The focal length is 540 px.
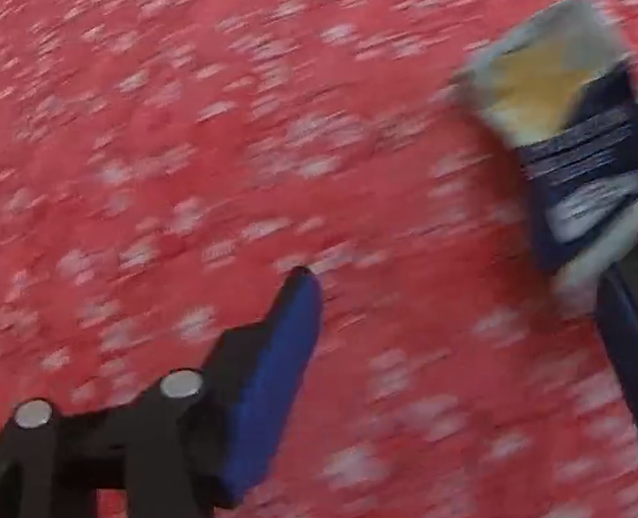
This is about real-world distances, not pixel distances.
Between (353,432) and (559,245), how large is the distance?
7.4cm

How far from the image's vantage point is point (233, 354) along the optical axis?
0.287 ft

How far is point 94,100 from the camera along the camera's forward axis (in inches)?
9.06

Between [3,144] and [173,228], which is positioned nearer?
[173,228]

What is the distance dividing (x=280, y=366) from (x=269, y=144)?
120mm

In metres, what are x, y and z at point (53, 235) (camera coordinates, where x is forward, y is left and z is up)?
(0.195, 0.105, 0.004)

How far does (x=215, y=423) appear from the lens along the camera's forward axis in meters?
0.075

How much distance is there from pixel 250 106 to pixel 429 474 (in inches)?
5.79

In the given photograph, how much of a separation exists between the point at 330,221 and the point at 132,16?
0.178 m

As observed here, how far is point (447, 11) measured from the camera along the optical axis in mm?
213

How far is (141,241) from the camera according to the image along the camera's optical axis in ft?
0.607

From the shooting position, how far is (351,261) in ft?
0.543

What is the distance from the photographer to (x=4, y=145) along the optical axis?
22.9cm

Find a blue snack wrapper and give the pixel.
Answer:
(577,152)

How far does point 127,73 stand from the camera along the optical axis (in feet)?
0.771

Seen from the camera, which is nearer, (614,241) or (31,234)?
(614,241)

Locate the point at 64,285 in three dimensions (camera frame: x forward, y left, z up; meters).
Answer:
(0.183, 0.093, -0.014)

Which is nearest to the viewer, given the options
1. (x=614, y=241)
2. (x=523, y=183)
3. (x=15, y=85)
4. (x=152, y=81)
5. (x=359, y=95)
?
(x=614, y=241)
